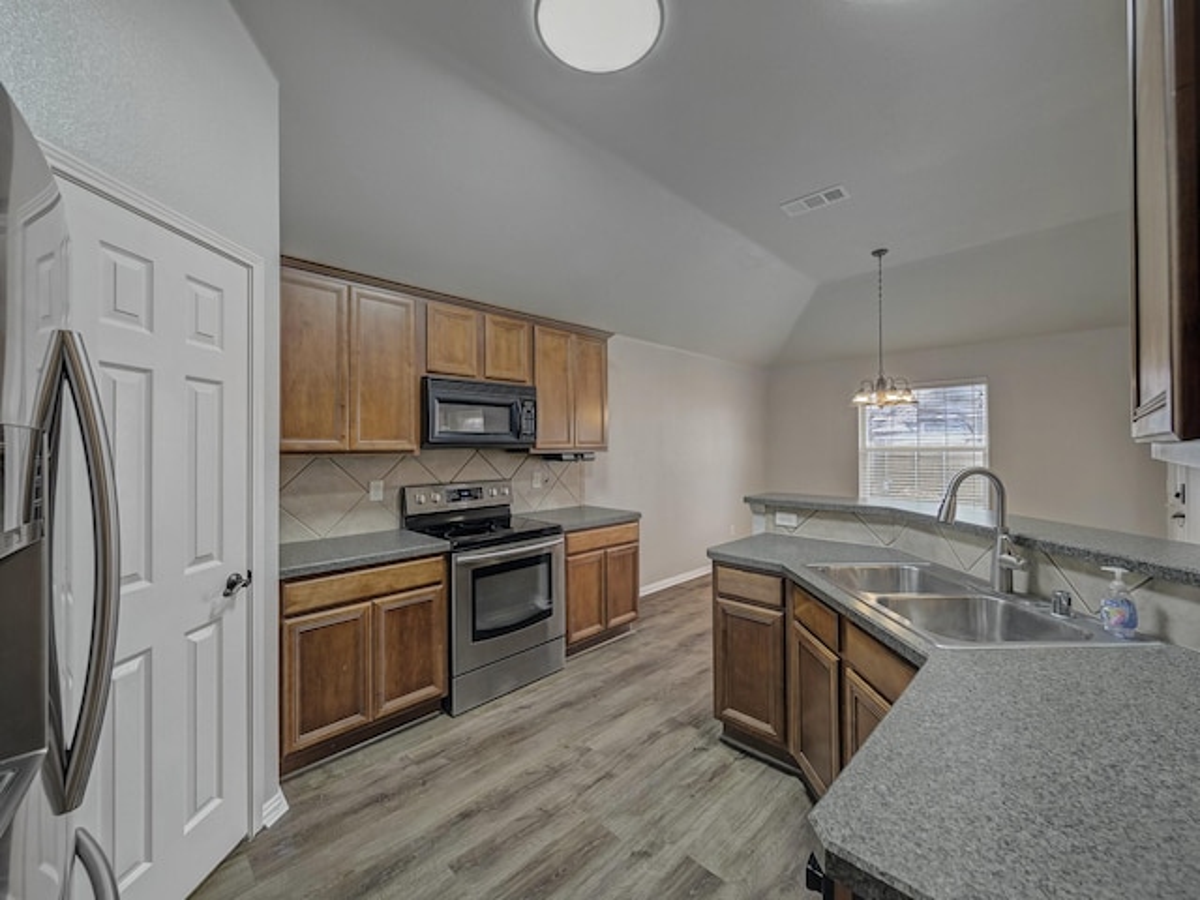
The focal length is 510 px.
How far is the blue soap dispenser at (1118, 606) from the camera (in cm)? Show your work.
Edge pixels: (1118, 566), (1118, 636)
Real size ≈ 18.4 cm
Apparent size = 636 − 566 = 70 px
Distance from the camera = focal length × real size / apparent size = 510 × 18.4 / 70 = 134.1 cm
